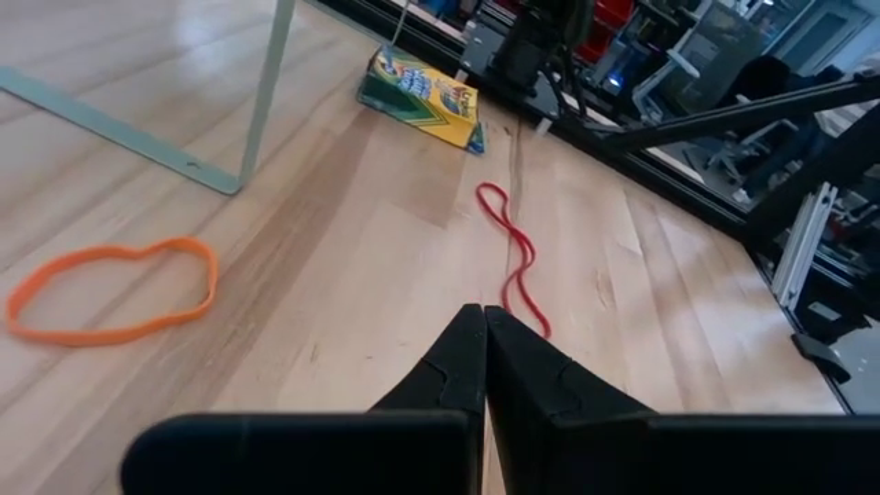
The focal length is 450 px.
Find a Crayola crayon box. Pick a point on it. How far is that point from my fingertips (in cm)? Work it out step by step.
Where the fingertips would meet: at (485, 329), depth ≈ 11.0 cm
Crayola crayon box: at (407, 90), depth ≈ 36.6 cm
Forward = object depth - fingertip depth = 36.6 - 11.0 = 25.6 cm
Right of the fingertips ≈ -4.0 cm
Down from the fingertips ≈ -15.2 cm
Distance = sqrt(forward^2 + right^2 + down^2) = sqrt(25.6^2 + (-4.0)^2 + (-15.2)^2) = 30.0 cm
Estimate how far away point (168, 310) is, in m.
0.174
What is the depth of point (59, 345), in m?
0.149
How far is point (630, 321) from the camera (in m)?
0.320
